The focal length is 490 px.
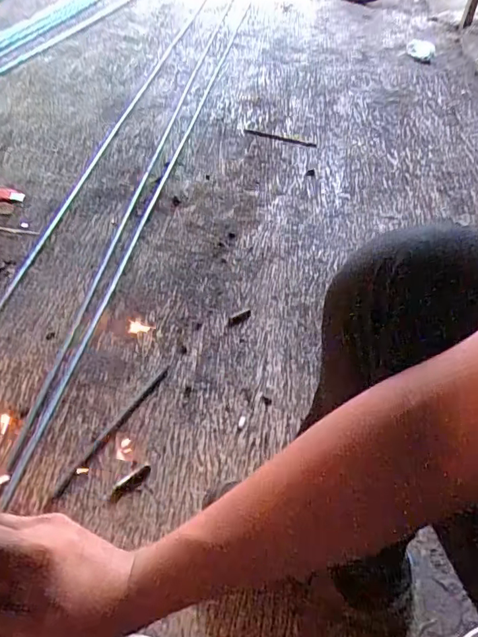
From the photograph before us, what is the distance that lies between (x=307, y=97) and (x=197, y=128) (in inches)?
18.70

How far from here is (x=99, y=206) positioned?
47.16 inches

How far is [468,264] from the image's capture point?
1.199 m

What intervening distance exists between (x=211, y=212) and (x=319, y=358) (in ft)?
1.618

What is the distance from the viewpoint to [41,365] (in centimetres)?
85.2

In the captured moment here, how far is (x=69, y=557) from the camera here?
0.994 ft

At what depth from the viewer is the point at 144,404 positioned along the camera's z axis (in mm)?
800

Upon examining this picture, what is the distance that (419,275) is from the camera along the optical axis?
3.869 ft

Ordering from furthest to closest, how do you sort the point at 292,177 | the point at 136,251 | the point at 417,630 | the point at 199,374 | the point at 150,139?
the point at 150,139
the point at 292,177
the point at 136,251
the point at 199,374
the point at 417,630

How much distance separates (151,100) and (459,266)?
112.9 cm

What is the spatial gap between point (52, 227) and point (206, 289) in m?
0.419

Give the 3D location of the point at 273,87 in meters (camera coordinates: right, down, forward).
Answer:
(0.122, -0.828, 1.751)

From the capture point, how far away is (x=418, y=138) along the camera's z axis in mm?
1519

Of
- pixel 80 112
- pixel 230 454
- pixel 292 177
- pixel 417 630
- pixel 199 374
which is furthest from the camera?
pixel 80 112

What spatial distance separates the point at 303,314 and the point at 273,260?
6.59 inches

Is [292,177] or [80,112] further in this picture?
[80,112]

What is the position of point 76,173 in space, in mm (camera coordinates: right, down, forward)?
(-439, -391, 1320)

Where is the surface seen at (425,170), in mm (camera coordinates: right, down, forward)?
(524, -417, 1376)

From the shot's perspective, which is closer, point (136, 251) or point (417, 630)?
point (417, 630)

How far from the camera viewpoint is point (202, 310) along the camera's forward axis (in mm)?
959

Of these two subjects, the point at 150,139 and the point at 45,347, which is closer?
the point at 45,347

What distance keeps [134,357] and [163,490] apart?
9.95 inches

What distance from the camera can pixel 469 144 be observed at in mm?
1513
